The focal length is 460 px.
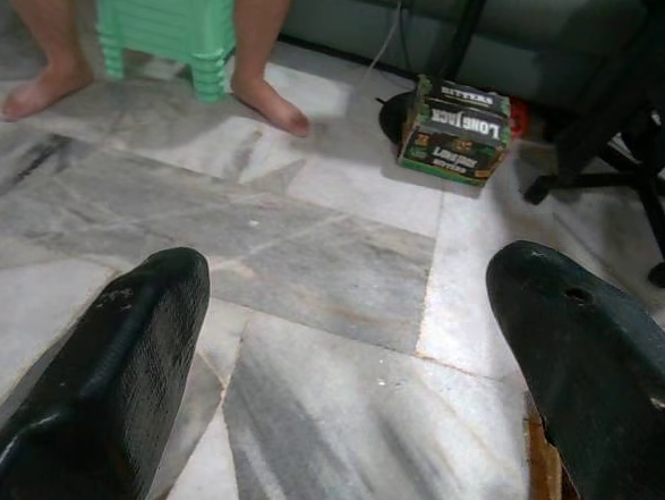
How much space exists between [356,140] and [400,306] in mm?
485

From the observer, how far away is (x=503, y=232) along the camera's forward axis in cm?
104.0

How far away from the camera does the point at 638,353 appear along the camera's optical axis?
0.201 ft

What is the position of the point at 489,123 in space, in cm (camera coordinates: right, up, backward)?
(35.4, 28.6, -103.6)

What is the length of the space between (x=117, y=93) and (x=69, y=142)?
204 millimetres

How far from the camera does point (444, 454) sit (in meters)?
0.725

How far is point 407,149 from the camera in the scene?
42.48 inches

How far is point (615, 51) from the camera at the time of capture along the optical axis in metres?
1.083

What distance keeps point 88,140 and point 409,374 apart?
862 mm

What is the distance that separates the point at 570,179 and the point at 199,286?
1.020m

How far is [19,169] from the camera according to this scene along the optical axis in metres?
0.954

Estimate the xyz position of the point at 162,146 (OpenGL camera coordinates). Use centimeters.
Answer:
(-39.2, 23.8, -105.2)

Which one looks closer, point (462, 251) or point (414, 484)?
point (414, 484)

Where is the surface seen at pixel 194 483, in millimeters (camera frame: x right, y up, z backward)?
(-197, -333, -652)

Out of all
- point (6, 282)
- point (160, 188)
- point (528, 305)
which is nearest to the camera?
point (528, 305)

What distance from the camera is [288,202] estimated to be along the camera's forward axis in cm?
100.3

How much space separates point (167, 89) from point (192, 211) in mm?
436

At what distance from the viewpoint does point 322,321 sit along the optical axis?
840 mm

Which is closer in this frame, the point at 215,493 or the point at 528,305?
the point at 528,305

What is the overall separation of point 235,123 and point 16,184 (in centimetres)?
49.3

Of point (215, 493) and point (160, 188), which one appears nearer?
point (215, 493)

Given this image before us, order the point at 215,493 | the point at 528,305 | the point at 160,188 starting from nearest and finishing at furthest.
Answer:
the point at 528,305 → the point at 215,493 → the point at 160,188

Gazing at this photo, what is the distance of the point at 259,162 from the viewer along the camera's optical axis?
106.8 centimetres
